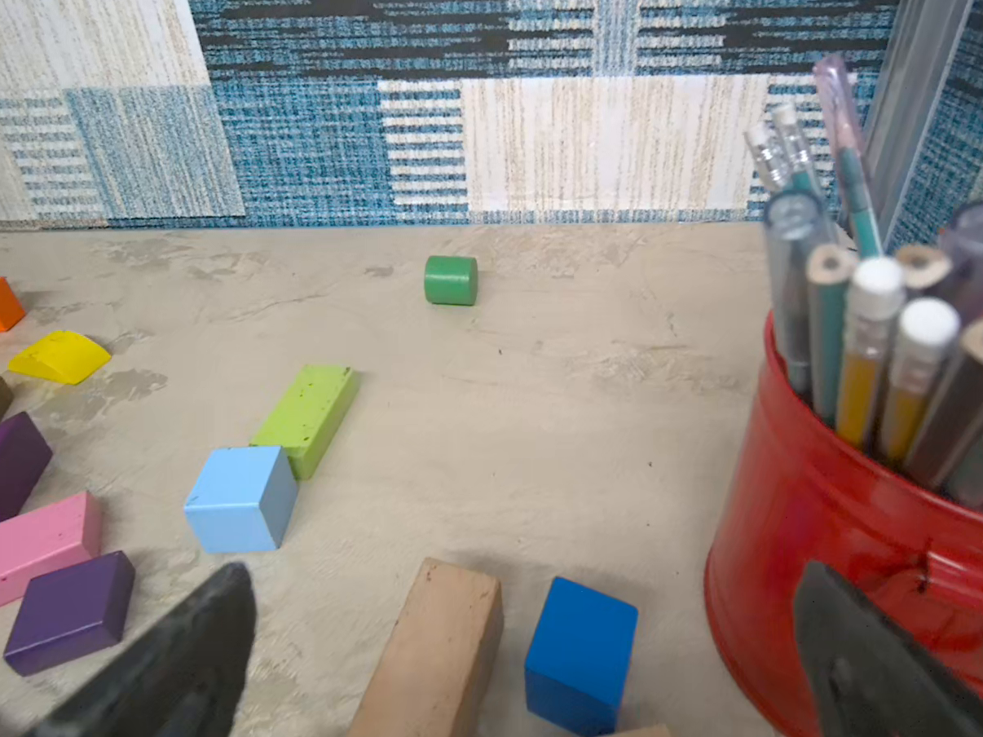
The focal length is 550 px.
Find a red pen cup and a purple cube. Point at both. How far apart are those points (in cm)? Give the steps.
Red pen cup: at (939, 534), depth ~ 11.3 cm
Purple cube: at (69, 611), depth ~ 19.9 cm
Offset across the image ~ 25.9 cm
Depth offset = 19.9 - 11.3 = 8.6 cm
Total distance = sqrt(offset across the image**2 + depth offset**2) = sqrt(25.9**2 + 8.6**2) = 27.3 cm
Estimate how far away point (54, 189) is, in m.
0.506
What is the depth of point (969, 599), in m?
0.113
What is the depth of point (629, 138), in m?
0.477
